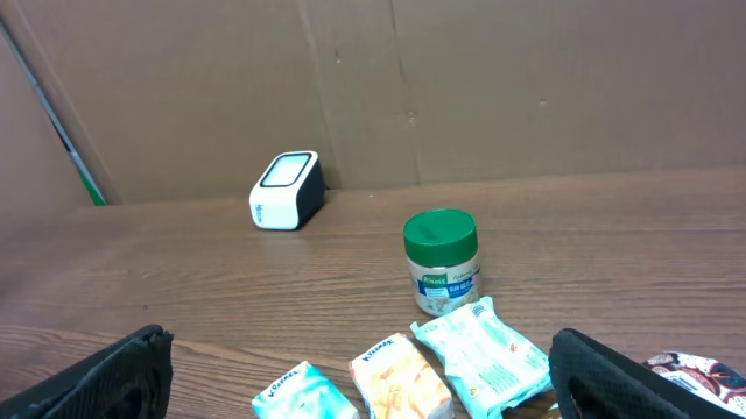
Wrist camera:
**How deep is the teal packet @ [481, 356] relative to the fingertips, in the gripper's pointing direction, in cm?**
13.2 centimeters

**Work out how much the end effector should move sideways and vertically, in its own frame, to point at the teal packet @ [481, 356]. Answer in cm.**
right: 8.0 centimeters / down: 14.0 centimeters

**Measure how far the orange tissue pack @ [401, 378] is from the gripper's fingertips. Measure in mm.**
198 millimeters

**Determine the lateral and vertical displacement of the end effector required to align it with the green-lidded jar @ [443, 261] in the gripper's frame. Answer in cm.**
right: 6.1 centimeters / down: 10.2 centimeters

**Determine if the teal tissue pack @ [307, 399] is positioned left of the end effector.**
yes

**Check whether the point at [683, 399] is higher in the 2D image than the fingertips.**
no

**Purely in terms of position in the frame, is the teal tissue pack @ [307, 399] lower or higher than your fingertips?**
lower

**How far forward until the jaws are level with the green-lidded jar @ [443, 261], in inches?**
7.9 inches

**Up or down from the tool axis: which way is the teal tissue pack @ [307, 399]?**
down

